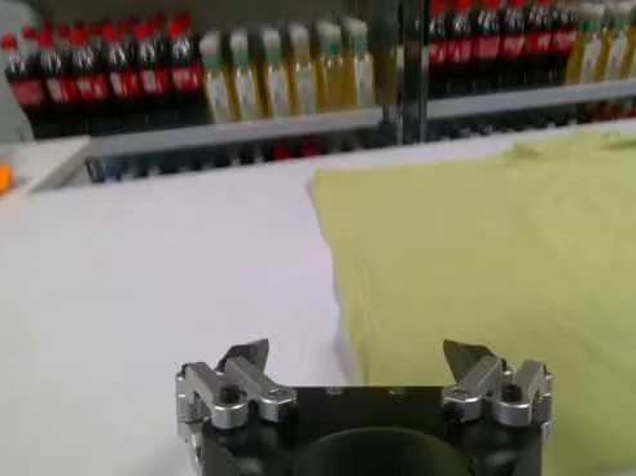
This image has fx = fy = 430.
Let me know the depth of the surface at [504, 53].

The camera is 895 millimeters from the surface at [504, 53].

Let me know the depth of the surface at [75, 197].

The camera is 489 millimeters from the surface at [75, 197].

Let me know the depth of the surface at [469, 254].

The camera is 357 millimeters from the surface at [469, 254].

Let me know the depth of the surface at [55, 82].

The camera is 825 millimeters from the surface at [55, 82].

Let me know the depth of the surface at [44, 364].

The camera is 288 millimeters from the surface at [44, 364].

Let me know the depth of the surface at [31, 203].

The camera is 480 millimeters from the surface at [31, 203].

